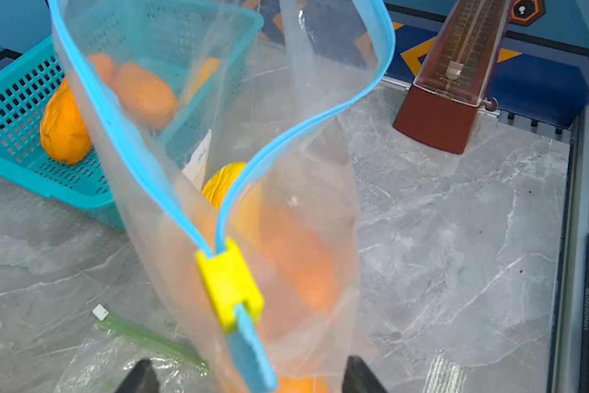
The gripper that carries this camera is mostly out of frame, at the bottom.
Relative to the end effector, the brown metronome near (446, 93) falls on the right.
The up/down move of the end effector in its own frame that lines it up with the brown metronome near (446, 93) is 0.044 m down.
